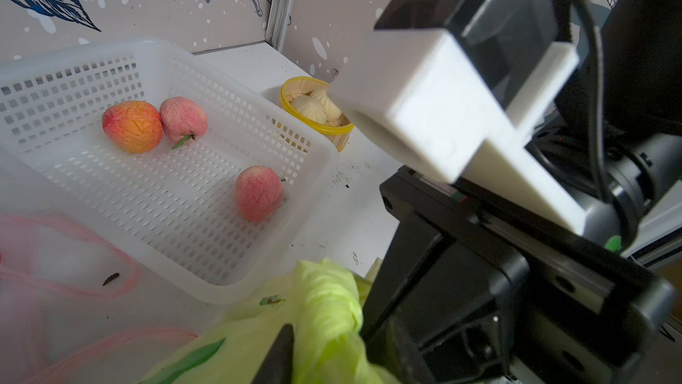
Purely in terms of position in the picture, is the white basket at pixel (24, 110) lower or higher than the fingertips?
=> higher
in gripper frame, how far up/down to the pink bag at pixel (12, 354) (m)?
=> down: 0.147m
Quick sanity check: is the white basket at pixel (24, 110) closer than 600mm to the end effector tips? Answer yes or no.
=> yes
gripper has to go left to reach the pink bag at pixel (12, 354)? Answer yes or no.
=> yes
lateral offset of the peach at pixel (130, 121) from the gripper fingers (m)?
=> left: 0.267m
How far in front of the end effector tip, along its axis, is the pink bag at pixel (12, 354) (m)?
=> 0.086m
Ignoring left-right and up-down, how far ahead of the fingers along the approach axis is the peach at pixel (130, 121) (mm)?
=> 293mm
